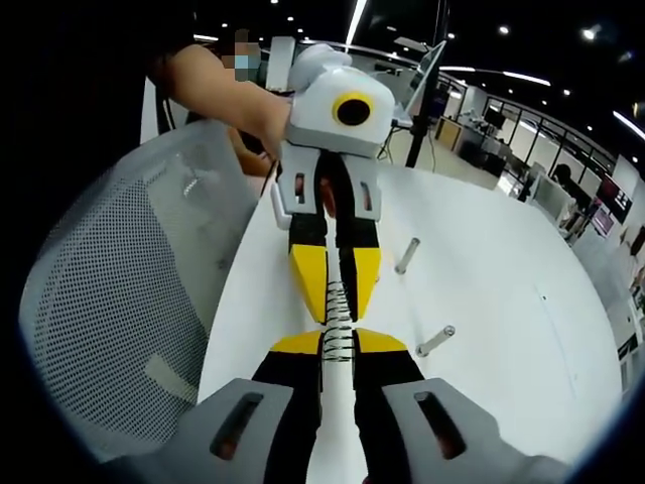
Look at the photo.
Operator: How much further away from here is the surface at x=454, y=173 than the surface at x=387, y=164? I need it in cm. Roughly is fine.
Robot: 248
Operator: what depth is the surface at x=331, y=243 at
I need it in cm. Roughly is fine.
Robot: 31
Operator: Find the distance between the surface at x=331, y=243 and the surface at x=454, y=173. I need it in cm. Roughly is fine.
Robot: 364
Operator: Is the surface at x=437, y=238 less than 15 cm out from the lens?
Robot: no
Operator: What depth would a depth sensor at the camera report for the surface at x=414, y=209? I need it in cm. Roughly is fine.
Robot: 43
